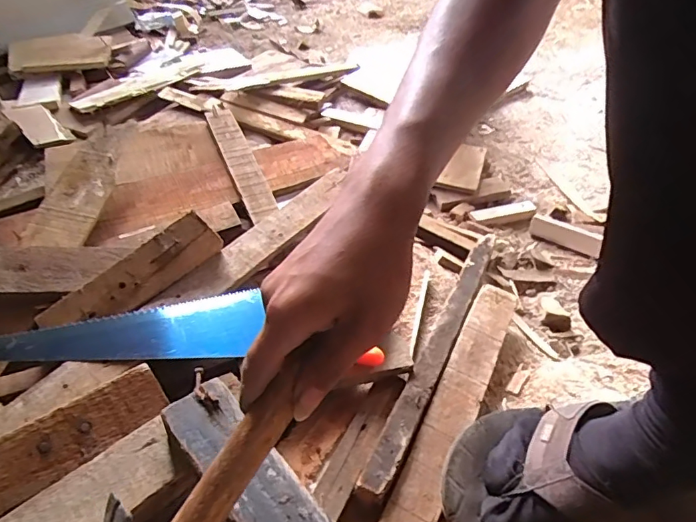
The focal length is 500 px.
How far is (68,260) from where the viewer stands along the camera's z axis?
58.2 cm

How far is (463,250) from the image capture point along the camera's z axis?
0.692 meters

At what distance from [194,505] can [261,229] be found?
43.1cm

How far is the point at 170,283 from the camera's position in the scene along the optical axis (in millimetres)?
562

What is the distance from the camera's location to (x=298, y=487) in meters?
0.372

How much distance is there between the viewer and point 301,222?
2.204 feet

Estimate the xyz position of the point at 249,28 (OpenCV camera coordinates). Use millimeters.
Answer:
(-290, -680, 1445)

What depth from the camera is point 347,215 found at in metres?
0.277

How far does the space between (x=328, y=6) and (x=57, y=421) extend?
60.34 inches

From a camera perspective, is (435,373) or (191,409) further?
(435,373)

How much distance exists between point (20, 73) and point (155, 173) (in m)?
0.552

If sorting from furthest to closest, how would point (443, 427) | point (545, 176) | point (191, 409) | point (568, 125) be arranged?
point (568, 125) > point (545, 176) > point (443, 427) > point (191, 409)

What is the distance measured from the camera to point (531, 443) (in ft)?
1.468

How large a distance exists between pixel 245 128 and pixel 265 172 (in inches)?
7.41

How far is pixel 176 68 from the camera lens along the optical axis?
3.553 feet

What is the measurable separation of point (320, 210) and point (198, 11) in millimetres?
1158

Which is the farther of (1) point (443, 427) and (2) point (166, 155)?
(2) point (166, 155)

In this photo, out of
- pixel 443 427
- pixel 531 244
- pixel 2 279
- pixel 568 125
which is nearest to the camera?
pixel 443 427

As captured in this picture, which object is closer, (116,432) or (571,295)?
(116,432)

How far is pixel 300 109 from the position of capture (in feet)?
3.248

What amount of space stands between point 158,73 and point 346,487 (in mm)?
1018

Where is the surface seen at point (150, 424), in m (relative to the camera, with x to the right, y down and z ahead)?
(-0.175, 0.145, 0.432)

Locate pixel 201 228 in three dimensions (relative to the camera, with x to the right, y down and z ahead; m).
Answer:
(-0.174, -0.039, 0.582)
